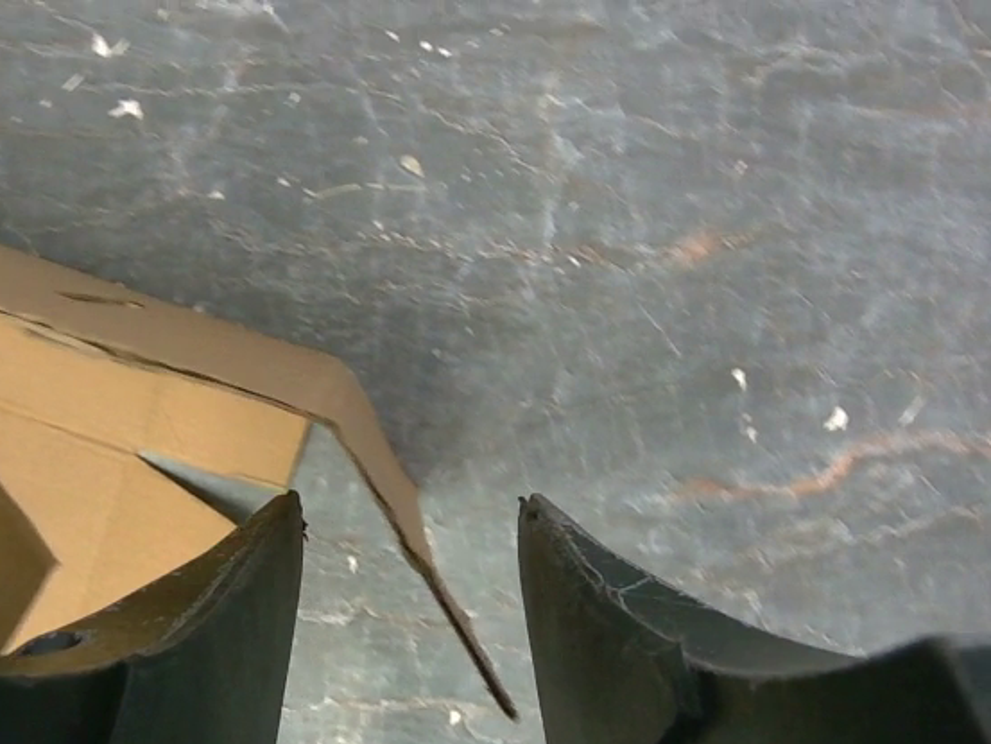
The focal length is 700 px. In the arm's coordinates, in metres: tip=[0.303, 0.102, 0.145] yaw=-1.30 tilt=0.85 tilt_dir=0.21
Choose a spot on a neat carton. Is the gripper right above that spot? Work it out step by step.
Neat carton: pixel (9, 377)
Where the gripper would land: (388, 461)
Offset right in the picture ≈ -0.146 m
Offset up in the picture ≈ 0.033 m
Picture right, in the arm's axes = (cos(yaw), sin(yaw)) = (cos(-1.30), sin(-1.30)) = (0.267, -0.964)
Picture up, in the arm's axes = (-sin(yaw), cos(yaw)) = (0.964, 0.267)
Move = offset right × picture right + offset up × picture up = -0.146 × (0.267, -0.964) + 0.033 × (0.964, 0.267) = (-0.007, 0.150) m
New position = tip + move = (0.303, 0.102) + (-0.007, 0.150) = (0.296, 0.252) m
Length of the move = √((-0.007)² + 0.150²) = 0.150 m
Lined up (within 0.02 m)? 0.150 ≥ 0.02, so no
